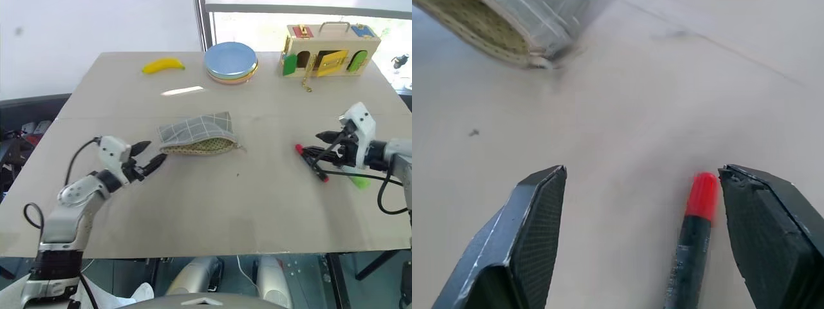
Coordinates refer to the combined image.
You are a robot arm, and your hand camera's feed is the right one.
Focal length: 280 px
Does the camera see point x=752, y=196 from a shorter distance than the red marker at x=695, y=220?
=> Yes.
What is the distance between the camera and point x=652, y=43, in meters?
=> 0.267 meters.
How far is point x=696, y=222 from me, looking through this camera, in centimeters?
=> 15.8 centimeters.
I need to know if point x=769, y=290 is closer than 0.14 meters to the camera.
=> Yes.
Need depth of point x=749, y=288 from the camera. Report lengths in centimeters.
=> 7.6 centimeters.
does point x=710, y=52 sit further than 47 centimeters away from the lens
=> No.
